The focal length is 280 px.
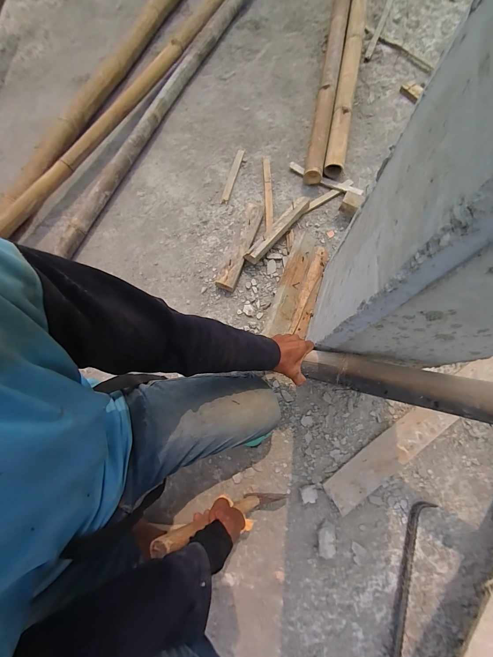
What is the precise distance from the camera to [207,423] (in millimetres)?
533

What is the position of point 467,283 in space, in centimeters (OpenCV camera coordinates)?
(20.3, -4.1, 25.6)

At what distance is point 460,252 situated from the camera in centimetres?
22.8

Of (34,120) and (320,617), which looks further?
(34,120)

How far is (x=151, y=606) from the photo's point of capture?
34.2 centimetres

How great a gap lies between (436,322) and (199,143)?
1027 millimetres

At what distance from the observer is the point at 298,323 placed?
2.500 feet

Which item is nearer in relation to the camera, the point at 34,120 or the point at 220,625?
the point at 220,625

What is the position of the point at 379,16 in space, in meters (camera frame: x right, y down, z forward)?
(0.589, -1.380, 1.230)

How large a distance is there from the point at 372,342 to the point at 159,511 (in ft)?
2.160

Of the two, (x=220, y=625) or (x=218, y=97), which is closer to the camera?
(x=220, y=625)

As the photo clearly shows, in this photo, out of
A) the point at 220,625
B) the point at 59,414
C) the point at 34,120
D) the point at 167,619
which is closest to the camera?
the point at 59,414

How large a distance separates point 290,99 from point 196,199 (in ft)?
1.812

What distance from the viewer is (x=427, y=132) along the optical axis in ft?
0.981

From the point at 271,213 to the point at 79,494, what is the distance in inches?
34.93

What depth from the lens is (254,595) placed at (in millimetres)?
658

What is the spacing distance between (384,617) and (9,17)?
7.764ft

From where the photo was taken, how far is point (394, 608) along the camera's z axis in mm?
646

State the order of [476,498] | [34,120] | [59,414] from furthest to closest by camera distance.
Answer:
1. [34,120]
2. [476,498]
3. [59,414]

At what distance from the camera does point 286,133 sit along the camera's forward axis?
102.0 cm

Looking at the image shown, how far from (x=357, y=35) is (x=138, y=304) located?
141.9 cm

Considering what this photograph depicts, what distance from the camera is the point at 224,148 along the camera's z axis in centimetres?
100.9

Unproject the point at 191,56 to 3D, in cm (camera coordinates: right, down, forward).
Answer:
(-20.8, -102.4, 104.8)
